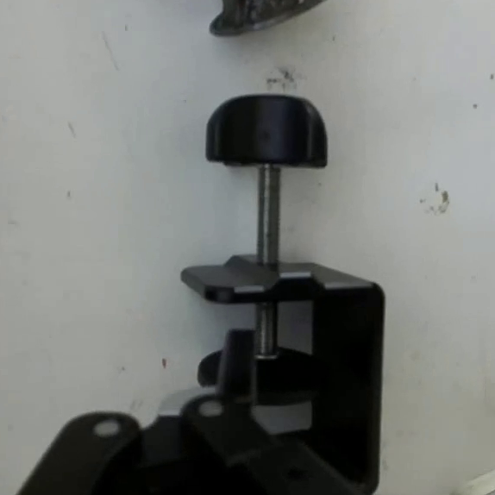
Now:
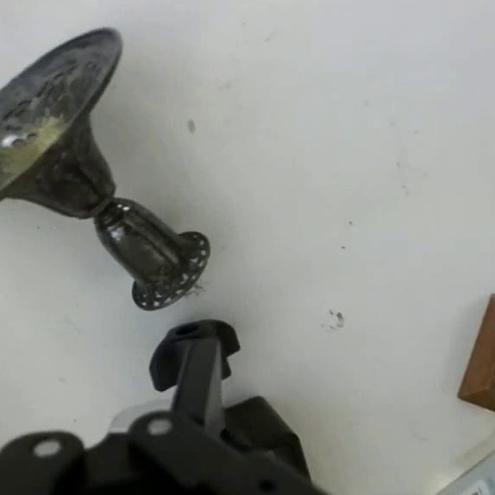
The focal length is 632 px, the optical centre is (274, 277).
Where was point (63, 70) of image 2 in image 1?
out of view
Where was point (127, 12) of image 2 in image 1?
out of view
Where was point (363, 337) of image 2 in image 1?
[465, 238]
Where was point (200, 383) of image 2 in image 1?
on the gripper
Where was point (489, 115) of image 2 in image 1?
out of view
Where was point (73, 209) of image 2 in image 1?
out of view
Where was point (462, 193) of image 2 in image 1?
out of view
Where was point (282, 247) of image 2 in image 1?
[406, 72]
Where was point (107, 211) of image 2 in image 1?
out of view
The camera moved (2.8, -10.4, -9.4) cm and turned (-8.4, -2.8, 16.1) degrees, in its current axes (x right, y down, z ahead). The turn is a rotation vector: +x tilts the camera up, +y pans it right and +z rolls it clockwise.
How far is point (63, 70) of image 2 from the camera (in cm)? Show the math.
Same point in image 1: out of view, so can't triangulate
Depth ≈ 22.5 cm
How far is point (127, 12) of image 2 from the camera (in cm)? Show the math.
Same point in image 1: out of view, so can't triangulate
Depth ≈ 26.4 cm
